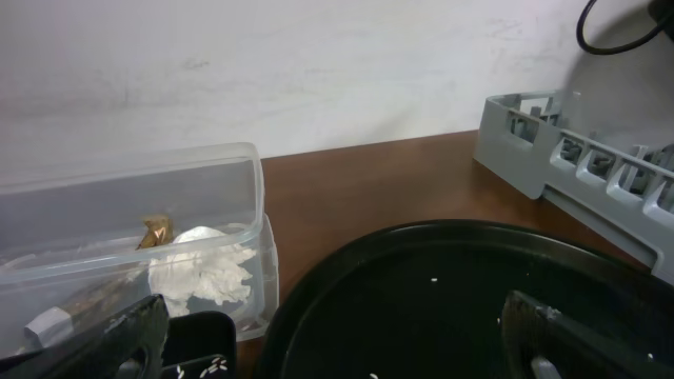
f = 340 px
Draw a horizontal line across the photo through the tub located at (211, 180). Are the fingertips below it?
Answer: Yes.
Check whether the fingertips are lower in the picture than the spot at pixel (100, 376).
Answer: No.
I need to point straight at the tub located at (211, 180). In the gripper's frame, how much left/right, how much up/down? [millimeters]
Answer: Left 149 millimeters, down 94 millimeters.
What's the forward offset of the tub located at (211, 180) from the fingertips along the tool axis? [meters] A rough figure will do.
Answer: 0.29 meters.
